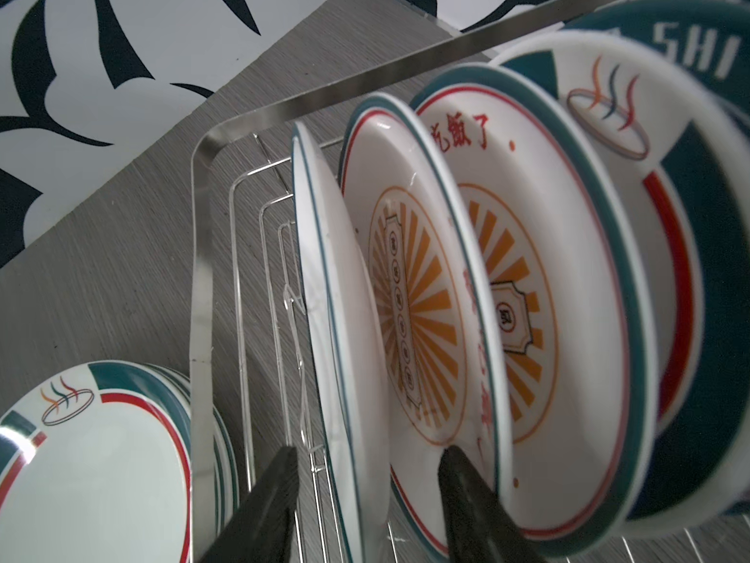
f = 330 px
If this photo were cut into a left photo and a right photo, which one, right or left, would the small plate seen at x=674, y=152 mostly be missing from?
left
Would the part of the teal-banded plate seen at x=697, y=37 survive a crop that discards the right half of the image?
no
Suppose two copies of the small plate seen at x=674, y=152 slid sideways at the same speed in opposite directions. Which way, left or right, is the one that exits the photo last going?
left
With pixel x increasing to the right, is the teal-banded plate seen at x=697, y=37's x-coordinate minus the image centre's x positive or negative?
positive
